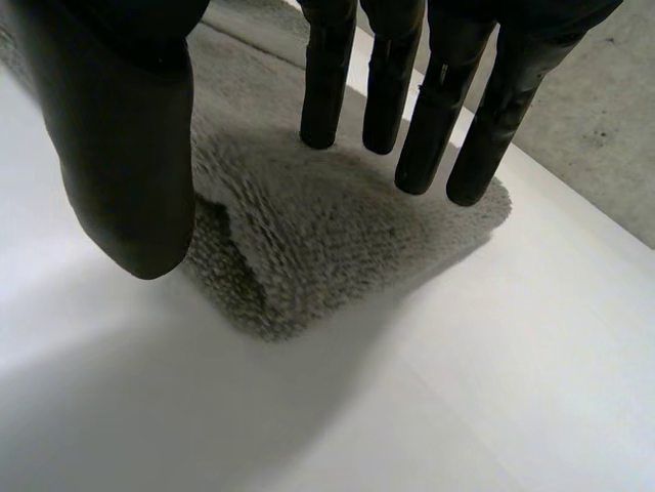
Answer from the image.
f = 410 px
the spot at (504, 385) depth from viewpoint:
18 centimeters
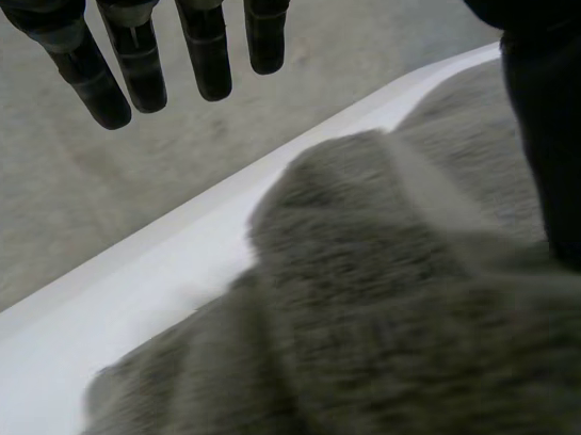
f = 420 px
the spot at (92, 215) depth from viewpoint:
53 centimeters
